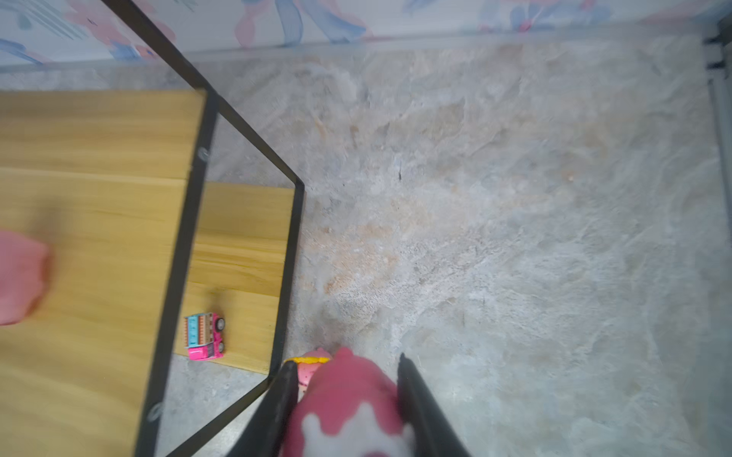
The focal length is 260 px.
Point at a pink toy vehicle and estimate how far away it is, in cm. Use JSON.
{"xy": [204, 326], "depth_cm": 26.7}
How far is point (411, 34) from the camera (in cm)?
33.7
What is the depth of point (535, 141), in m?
0.283
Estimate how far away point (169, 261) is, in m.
0.134
